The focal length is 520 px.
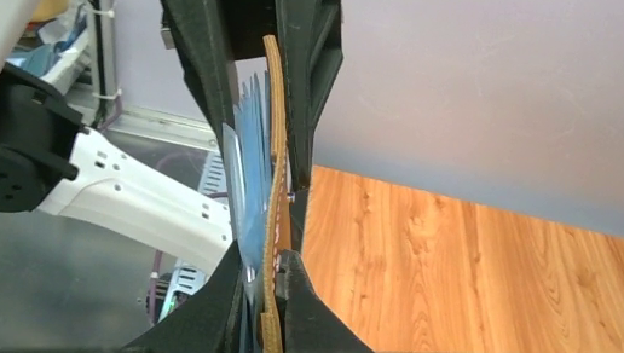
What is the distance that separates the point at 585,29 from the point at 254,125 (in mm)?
645

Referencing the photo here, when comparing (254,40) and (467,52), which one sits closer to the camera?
(254,40)

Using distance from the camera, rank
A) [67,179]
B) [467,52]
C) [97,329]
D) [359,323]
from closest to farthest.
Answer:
1. [67,179]
2. [97,329]
3. [359,323]
4. [467,52]

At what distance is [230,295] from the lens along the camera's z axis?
0.338 ft

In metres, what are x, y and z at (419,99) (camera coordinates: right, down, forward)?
(0.151, -0.109, 0.751)

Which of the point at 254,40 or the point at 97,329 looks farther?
the point at 97,329

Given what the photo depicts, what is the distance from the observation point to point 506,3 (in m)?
0.642

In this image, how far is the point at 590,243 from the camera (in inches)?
32.96

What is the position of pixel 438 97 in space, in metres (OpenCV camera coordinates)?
(0.177, -0.111, 0.744)

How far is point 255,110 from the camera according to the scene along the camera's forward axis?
0.144m

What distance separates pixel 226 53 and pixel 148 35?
0.582 m

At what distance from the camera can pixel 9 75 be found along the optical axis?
1.223 ft

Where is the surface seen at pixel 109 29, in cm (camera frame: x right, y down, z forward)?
(-26.8, -19.4, 68.0)

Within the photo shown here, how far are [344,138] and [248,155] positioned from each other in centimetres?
67.8

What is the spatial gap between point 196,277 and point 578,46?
558mm

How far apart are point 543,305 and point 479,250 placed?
0.111m

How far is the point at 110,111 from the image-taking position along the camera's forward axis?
76.6 cm

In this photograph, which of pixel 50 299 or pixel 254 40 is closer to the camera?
pixel 254 40

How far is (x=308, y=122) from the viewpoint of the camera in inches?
6.95

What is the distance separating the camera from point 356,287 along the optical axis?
0.677 m

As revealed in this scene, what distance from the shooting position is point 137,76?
2.467ft

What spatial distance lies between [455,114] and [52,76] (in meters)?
0.550

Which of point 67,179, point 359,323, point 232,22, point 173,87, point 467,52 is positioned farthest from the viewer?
point 173,87
